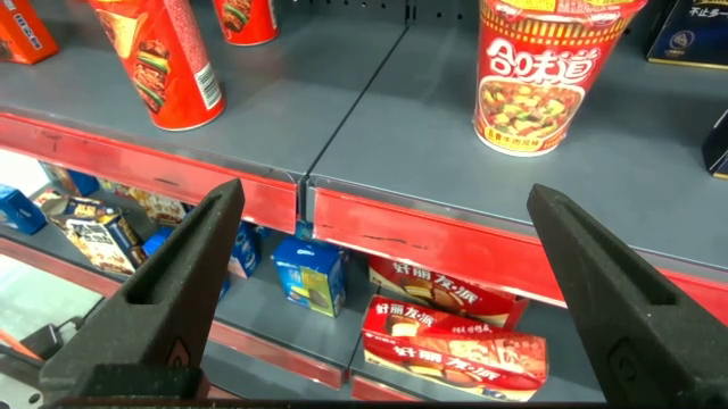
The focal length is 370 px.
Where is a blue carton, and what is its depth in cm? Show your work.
Location: (313, 278)
Endpoints: (273, 261), (345, 285)
Span in pixels = sqrt((345 - 273)**2 + (285 - 261)**2) = 76 px
Real span ~ 13.4 cm
Distance = focal length * real span / span in pixels = 370 * 13.4 / 76 = 65.2 cm
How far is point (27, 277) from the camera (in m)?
1.469
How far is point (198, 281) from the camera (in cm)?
8.8
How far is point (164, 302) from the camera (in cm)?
7.5
